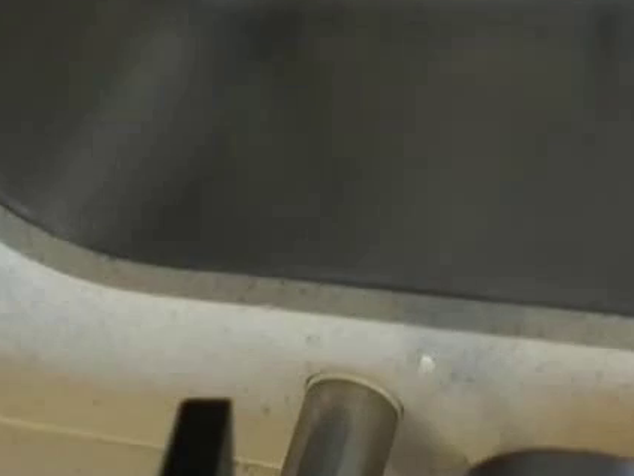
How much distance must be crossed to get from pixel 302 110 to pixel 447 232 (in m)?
0.114

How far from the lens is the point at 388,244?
1.523 ft

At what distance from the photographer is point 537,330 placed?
42.1cm

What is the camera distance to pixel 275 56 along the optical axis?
0.570m

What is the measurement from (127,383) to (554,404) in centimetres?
21.7

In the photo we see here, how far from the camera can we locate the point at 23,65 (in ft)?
1.746

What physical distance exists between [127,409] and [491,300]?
8.76 inches

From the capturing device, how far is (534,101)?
0.506 m

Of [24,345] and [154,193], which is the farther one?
[24,345]

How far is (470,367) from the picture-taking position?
0.445 metres

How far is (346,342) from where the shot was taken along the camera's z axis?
460 millimetres

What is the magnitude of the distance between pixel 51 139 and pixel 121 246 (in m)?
0.069

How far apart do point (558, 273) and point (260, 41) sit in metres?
0.226

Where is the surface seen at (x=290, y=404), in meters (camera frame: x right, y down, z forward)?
(-0.012, 0.079, 0.511)

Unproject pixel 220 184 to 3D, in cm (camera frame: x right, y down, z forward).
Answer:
(-4.5, -2.4, 51.2)

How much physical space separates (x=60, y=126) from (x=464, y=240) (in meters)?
0.205

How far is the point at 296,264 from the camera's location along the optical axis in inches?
18.42

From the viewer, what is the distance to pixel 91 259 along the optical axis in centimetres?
48.9

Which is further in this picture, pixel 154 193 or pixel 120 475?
pixel 120 475

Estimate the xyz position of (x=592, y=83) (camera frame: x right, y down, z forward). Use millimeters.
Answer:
(126, -70, 507)
